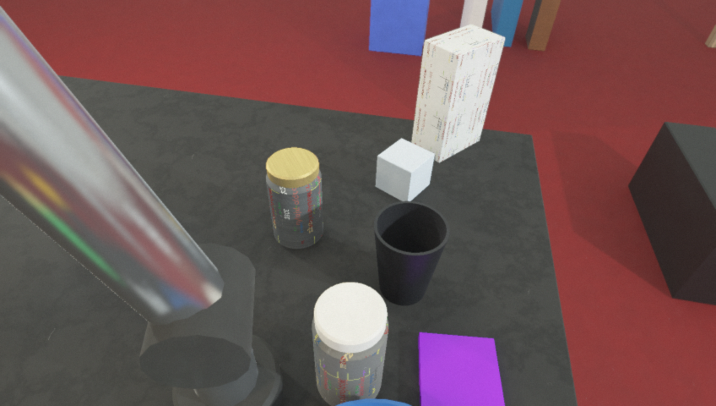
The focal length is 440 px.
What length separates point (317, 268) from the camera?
1.687ft

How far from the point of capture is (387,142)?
0.706m

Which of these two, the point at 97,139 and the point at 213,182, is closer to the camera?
the point at 97,139

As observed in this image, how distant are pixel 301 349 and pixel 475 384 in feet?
0.555

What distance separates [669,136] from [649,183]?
0.582 ft

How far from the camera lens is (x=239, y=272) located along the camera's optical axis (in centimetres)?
31.9

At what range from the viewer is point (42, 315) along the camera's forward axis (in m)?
0.459

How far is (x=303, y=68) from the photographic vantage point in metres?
2.445

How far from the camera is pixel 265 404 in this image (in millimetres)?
365

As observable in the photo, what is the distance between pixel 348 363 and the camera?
333 mm

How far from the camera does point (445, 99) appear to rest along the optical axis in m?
0.604

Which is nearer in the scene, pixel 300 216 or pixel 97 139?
pixel 97 139

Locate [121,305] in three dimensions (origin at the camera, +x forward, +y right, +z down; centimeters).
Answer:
(47.1, -25.2, 10.9)

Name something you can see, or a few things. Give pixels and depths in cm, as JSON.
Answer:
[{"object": "jar", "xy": [349, 342], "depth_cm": 32.0}, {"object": "cup", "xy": [410, 236], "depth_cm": 48.4}, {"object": "box", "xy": [455, 89], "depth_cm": 59.1}]

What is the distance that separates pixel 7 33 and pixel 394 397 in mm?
378

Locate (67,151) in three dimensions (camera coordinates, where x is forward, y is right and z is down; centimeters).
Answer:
(19.8, -13.0, -2.3)

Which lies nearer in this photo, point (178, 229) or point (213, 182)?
point (178, 229)

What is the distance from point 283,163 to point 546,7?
101.94 inches
